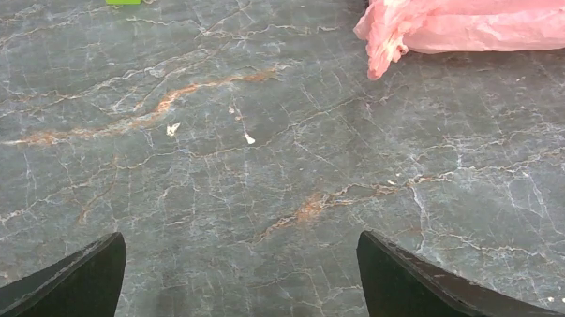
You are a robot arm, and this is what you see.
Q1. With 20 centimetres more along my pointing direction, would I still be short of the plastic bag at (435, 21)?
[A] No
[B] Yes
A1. A

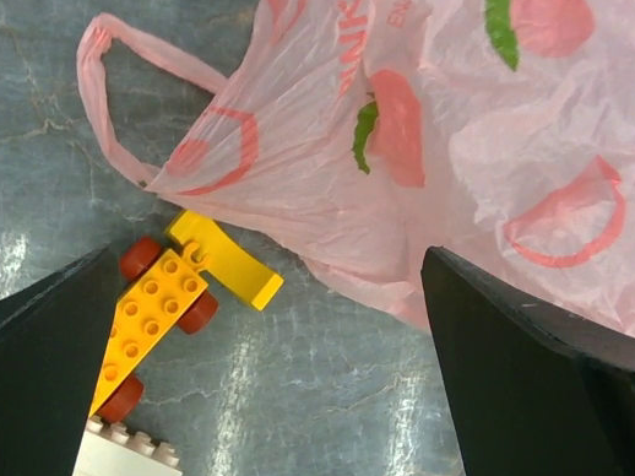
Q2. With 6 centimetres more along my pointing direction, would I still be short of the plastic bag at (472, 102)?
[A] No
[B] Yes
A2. B

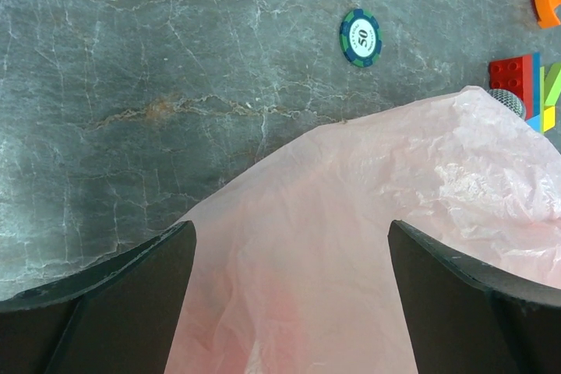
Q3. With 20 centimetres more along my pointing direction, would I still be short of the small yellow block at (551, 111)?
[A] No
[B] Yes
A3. B

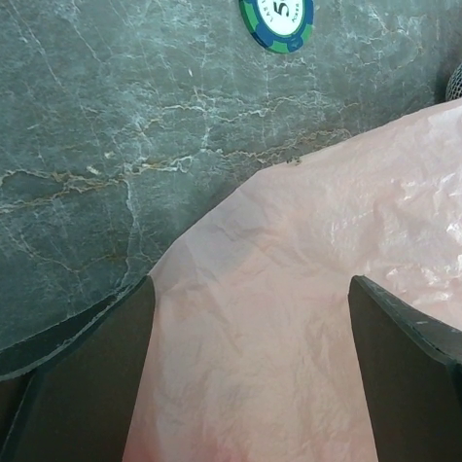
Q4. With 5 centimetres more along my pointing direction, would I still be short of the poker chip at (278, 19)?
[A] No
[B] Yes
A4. B

